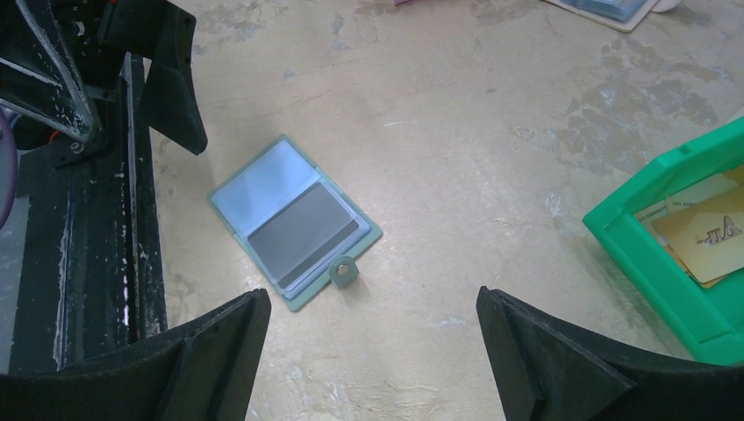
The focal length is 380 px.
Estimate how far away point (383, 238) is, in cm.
34.0
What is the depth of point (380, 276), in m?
0.325
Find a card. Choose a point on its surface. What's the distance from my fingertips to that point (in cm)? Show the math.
Where the fingertips would meet: at (372, 308), depth ≈ 14.6 cm
Card: at (701, 231), depth ≈ 28.6 cm
Ahead = object depth - fingertip depth = 28.6 - 14.6 = 14.0 cm
Right of the fingertips ≈ 24.8 cm
Down from the fingertips ≈ -2.3 cm
Distance = √(ahead² + right² + down²) = √(14.0² + 24.8² + (-2.3)²) = 28.6 cm
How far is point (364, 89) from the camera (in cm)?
42.1
